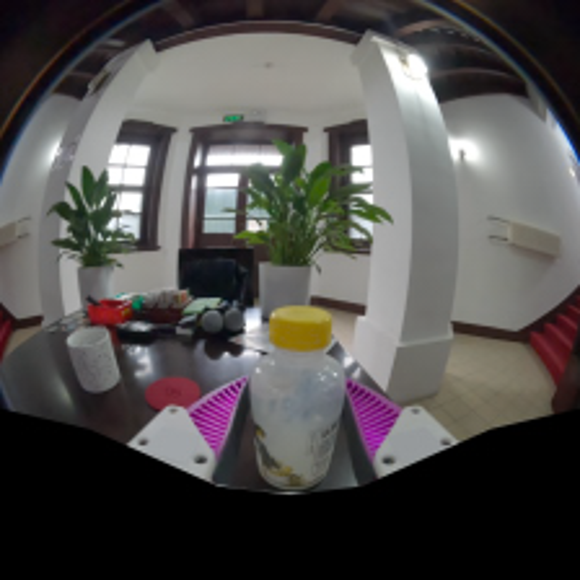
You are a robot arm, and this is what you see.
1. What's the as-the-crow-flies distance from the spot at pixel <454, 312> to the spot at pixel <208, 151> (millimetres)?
4582 millimetres.
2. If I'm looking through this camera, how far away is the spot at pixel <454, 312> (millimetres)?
2387 millimetres.
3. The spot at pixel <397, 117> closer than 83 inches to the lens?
Yes.
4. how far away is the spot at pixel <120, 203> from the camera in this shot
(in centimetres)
250.8 centimetres.
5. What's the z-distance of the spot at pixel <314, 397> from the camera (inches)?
4.2 inches.
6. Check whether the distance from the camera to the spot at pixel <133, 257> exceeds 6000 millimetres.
No.
